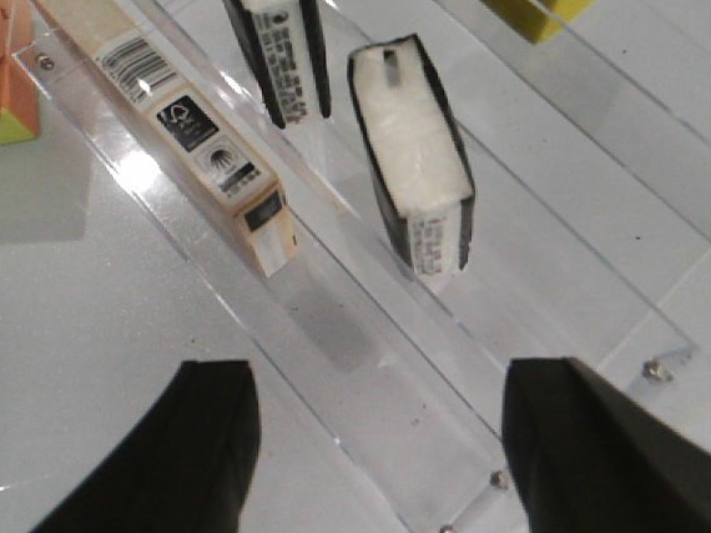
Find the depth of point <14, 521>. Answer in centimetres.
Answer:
27.9cm.
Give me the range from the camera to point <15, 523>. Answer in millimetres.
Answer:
278mm.
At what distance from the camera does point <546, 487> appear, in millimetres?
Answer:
90mm.
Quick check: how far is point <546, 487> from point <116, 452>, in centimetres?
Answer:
6.2cm.
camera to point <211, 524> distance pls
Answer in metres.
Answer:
0.085m.
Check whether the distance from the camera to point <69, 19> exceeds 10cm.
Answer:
Yes.
